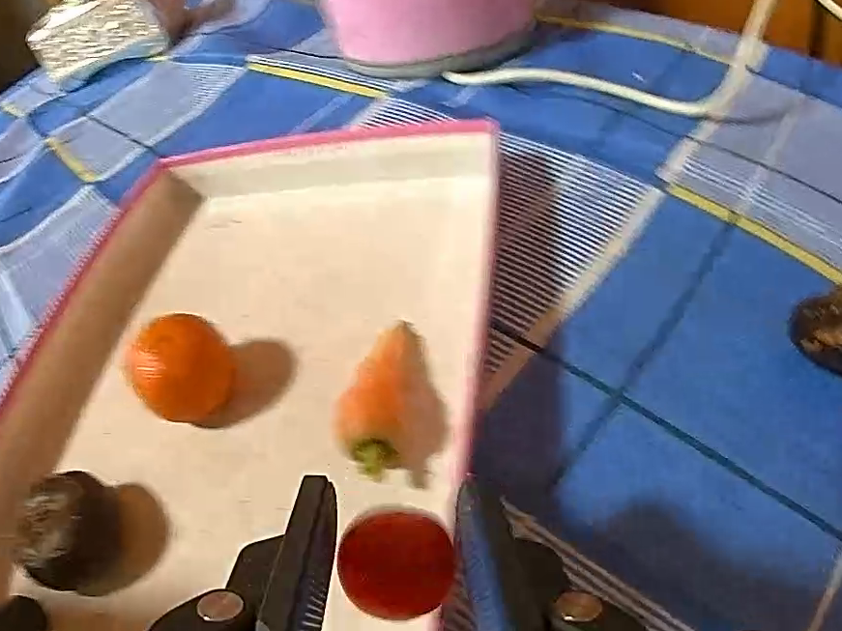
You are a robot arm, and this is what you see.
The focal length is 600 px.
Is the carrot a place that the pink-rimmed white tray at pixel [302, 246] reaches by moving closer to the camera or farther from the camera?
Closer
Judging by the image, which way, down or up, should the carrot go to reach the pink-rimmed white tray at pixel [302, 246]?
Up
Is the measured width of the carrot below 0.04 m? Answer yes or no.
Yes
